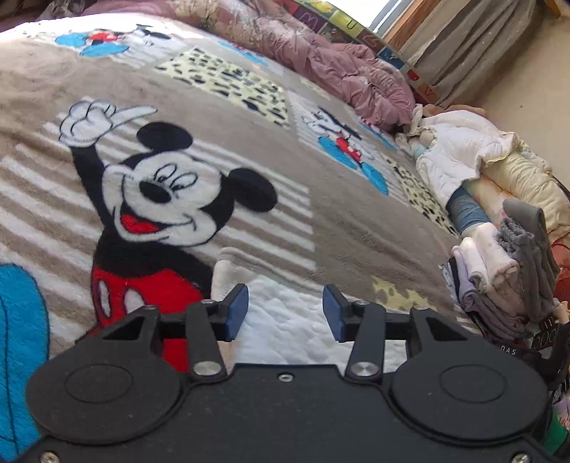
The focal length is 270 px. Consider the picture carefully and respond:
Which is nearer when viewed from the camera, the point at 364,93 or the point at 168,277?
the point at 168,277

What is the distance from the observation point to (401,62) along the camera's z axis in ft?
4.022

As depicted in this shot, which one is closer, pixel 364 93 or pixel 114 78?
pixel 114 78

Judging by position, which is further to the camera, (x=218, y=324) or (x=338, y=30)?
(x=338, y=30)

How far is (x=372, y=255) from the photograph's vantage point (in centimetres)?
31.1

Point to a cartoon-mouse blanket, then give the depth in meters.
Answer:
(321, 214), 0.302 meters

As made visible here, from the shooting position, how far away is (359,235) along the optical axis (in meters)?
0.323

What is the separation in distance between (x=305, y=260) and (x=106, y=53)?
0.467 metres

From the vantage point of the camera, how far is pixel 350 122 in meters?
0.803

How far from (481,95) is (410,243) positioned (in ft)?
5.835

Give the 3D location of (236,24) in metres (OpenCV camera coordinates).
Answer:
(-0.202, -0.821, 0.813)

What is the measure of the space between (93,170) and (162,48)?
452 mm

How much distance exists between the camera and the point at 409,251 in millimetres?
388

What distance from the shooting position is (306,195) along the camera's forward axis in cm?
31.3

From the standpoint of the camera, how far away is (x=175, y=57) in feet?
1.398

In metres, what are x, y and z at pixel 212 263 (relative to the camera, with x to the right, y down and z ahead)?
(-0.052, 0.024, 0.181)

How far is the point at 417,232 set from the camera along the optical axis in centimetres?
47.1

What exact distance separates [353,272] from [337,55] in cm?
123.0
